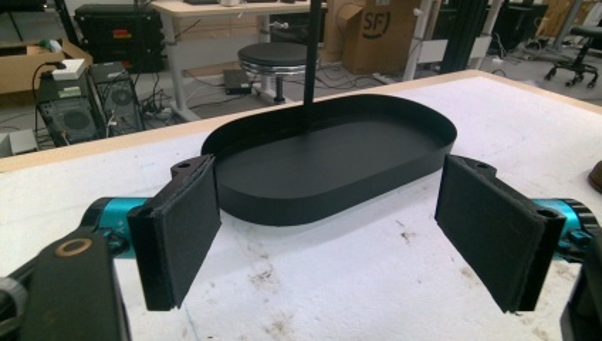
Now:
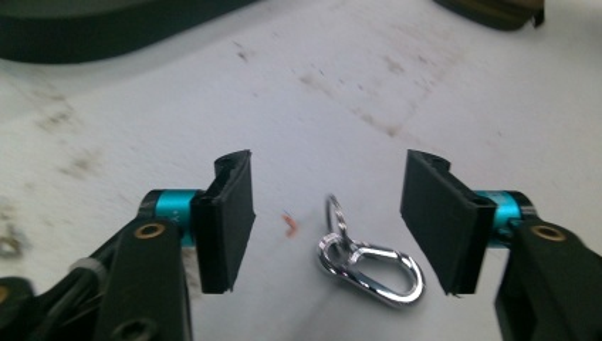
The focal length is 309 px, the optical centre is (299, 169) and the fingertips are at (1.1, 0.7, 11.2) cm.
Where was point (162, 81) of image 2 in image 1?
[339, 253]
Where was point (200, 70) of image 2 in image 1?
[370, 246]
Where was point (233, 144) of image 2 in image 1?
[402, 335]
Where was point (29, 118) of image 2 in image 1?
[245, 272]
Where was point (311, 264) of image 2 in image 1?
out of view
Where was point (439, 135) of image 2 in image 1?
out of view
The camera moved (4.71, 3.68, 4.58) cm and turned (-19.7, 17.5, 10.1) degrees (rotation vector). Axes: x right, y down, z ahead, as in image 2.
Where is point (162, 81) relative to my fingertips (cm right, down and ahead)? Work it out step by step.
In image 1: (339, 253)
Lens distortion: small
Without the rotation = (339, 253) rotated by (19.7, -17.5, -10.1) degrees = (248, 145)
Disparity in x = 248 - 162 = 86 px
Pixels from centre = 248 - 299 = -51 px
Depth = (focal length * move right - pixels from centre * move ahead) / disparity = (309 * 4.71 - (-51) * 4.58) / 86 = (1455.39 - (-233.58)) / 86 = 1688.97 / 86 = 19.6 cm
Right of the camera = (x - centre x) * depth / focal length = (162 - 299) * 19.6 / 309 = -8.7 cm
Down from the camera = (y - centre y) * depth / focal length = (81 - 169) * 19.6 / 309 = -5.6 cm
From the fingertips = (right, down, depth) - fingertips = (-8.7, -5.6, 19.6) - (1.1, 0.7, 11.2) = (-9.8, -6.3, 8.4) cm
Would closing now pinch that exact spot? no
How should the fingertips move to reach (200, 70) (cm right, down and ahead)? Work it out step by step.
In image 1: (370, 246)
Lens distortion: small
Without the rotation = (370, 246) rotated by (19.7, -17.5, -10.1) degrees = (276, 133)
Disparity in x = 276 - 200 = 76 px
Pixels from centre = 276 - 299 = -23 px
Depth = (focal length * move right - pixels from centre * move ahead) / disparity = (309 * 4.71 - (-23) * 4.58) / 76 = (1455.39 - (-105.34)) / 76 = 1560.73 / 76 = 20.5 cm
Right of the camera = (x - centre x) * depth / focal length = (200 - 299) * 20.5 / 309 = -6.6 cm
Down from the camera = (y - centre y) * depth / focal length = (70 - 169) * 20.5 / 309 = -6.6 cm
From the fingertips = (right, down, depth) - fingertips = (-6.6, -6.6, 20.5) - (1.1, 0.7, 11.2) = (-7.7, -7.3, 9.3) cm
Would closing now pinch that exact spot? no
